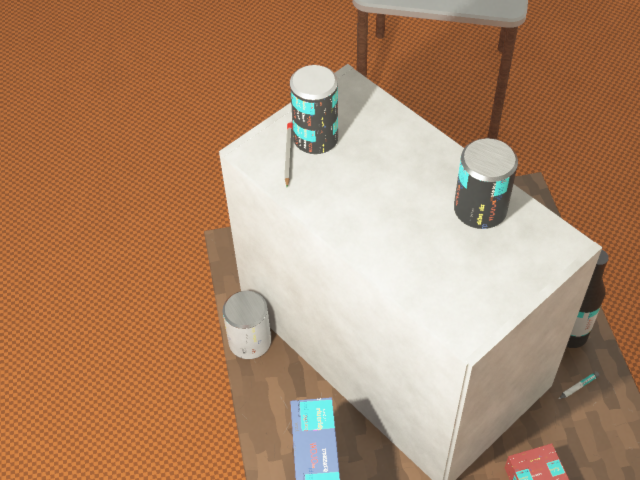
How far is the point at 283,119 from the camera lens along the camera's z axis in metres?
1.464

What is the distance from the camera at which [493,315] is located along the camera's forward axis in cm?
125.4

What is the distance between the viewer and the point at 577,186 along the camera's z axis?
2682 millimetres

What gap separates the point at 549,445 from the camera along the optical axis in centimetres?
152.2

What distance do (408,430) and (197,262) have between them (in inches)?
46.47

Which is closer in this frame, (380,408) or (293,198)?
(293,198)

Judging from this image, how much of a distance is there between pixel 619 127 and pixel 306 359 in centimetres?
153.9

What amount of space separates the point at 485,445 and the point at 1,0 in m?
2.375

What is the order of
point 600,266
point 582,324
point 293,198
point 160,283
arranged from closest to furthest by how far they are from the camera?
point 293,198 → point 600,266 → point 582,324 → point 160,283

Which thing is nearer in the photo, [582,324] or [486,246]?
[486,246]

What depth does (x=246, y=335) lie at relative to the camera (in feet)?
5.274

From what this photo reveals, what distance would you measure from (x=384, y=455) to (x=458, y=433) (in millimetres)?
229

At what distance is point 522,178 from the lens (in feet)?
6.236

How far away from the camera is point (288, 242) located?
55.91 inches

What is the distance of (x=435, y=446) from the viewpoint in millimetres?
1449

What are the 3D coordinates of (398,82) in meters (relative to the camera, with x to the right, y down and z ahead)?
(0.236, -0.474, 2.932)

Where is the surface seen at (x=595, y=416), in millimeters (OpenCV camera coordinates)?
(452, 290, 1600)
